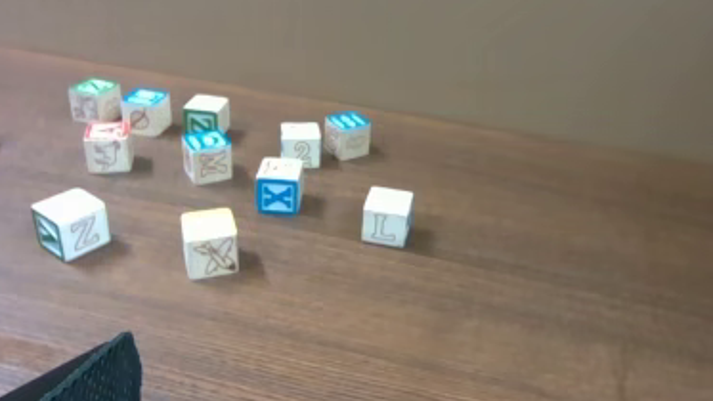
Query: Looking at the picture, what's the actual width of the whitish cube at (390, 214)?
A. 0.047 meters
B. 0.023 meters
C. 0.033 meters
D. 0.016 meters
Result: C. 0.033 meters
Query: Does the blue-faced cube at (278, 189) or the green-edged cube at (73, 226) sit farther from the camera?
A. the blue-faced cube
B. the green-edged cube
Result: A. the blue-faced cube
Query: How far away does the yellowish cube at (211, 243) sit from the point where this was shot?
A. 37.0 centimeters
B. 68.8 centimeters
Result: A. 37.0 centimeters
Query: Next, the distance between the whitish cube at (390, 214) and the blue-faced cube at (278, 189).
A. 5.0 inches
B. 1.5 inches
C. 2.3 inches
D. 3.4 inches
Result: D. 3.4 inches
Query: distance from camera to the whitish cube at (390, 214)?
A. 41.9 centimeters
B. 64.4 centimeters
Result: A. 41.9 centimeters
